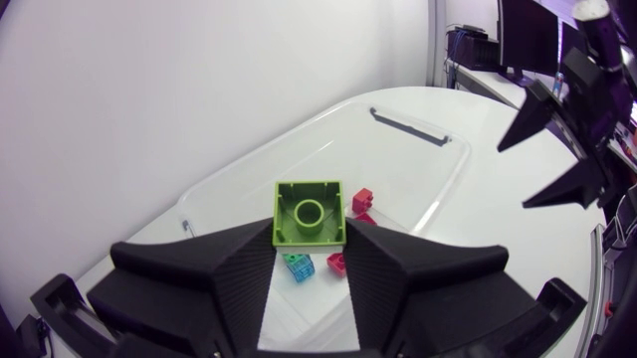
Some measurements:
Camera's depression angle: 43 deg
